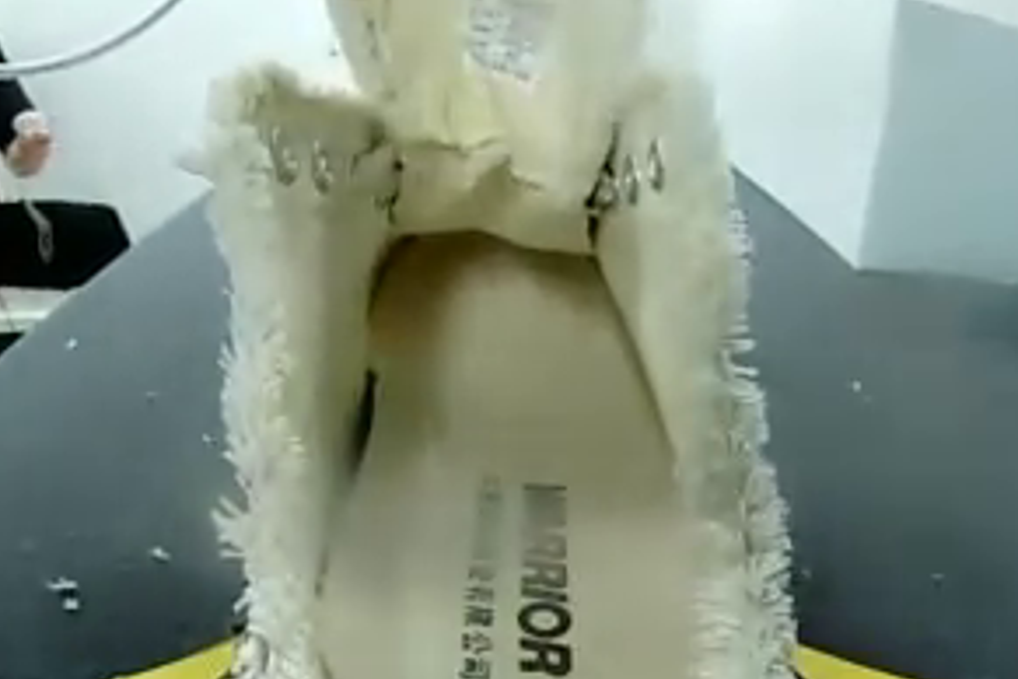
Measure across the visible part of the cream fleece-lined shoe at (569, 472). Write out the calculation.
True span ≈ 6.9 cm
Endpoints: (243, 488), (764, 464)
Span in the image = √((764 − 243)² + (488 − 464)²) = 522 px
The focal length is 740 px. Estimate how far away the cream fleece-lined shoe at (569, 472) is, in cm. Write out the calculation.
Depth = focal length × true span ÷ span in the image = 740 × 6.9 ÷ 522 = 9.8 cm
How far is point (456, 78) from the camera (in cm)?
16.8
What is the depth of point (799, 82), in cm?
39.7
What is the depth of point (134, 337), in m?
0.251
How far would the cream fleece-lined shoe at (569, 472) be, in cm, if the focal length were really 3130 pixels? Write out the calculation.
Depth = focal length × true span ÷ span in the image = 3130 × 6.9 ÷ 522 = 41.4 cm
